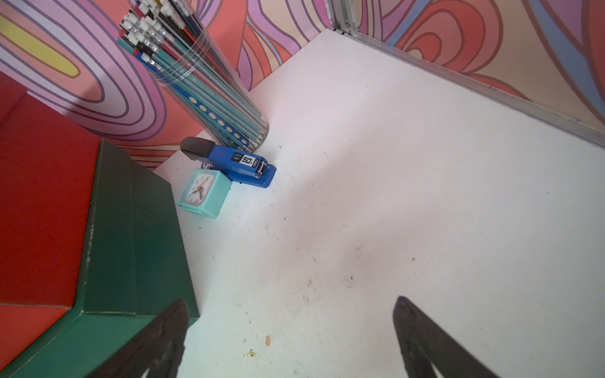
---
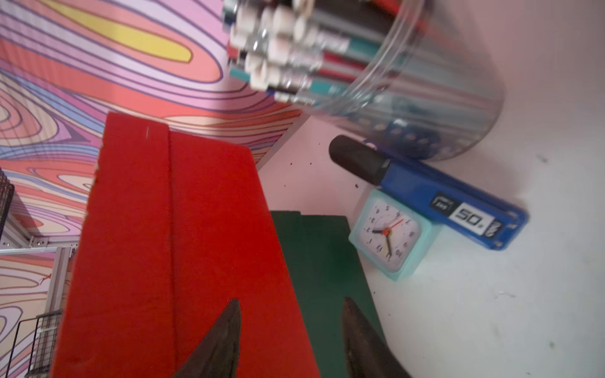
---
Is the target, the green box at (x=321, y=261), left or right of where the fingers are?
Right
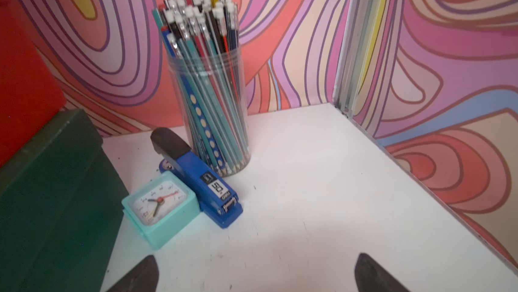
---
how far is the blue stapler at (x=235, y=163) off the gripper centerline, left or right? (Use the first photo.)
Left 0.079 m
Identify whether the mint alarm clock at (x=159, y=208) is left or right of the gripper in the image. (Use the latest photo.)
Left
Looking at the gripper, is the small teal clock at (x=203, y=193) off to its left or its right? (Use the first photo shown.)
Left
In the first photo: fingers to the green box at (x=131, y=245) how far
0.213 m
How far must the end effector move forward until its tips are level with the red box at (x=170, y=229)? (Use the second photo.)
0.052 m
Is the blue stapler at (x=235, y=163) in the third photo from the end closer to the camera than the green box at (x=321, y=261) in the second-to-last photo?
No
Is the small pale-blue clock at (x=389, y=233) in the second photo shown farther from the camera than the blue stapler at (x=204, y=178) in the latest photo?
No
